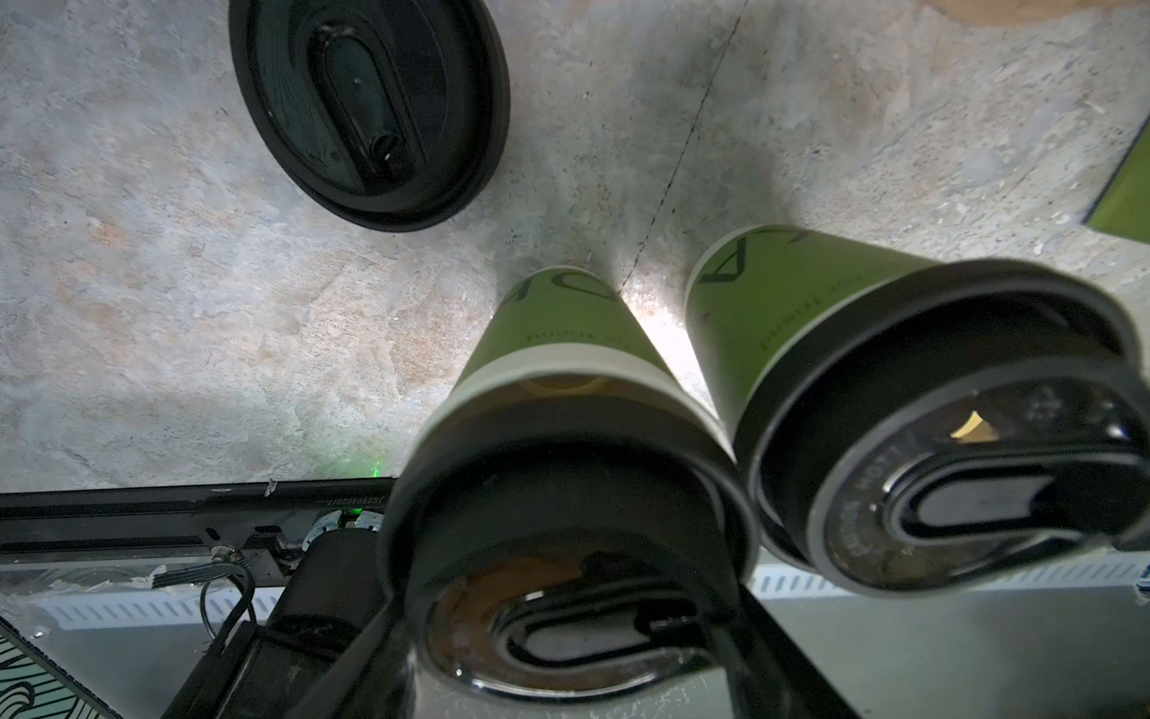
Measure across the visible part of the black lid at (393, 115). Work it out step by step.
Actual size ~ 8.1 cm
Edges: (251, 115), (508, 115)
Size in the image = 508 - 251 = 257 px
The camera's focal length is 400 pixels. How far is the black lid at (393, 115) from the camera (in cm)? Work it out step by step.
Distance = focal length * actual size / size in the image = 400 * 8.1 / 257 = 12.6 cm
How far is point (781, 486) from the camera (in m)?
0.098
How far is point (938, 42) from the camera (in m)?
0.149
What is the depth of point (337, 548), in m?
0.231
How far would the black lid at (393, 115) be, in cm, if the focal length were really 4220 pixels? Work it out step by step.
Distance = focal length * actual size / size in the image = 4220 * 8.1 / 257 = 133.0 cm
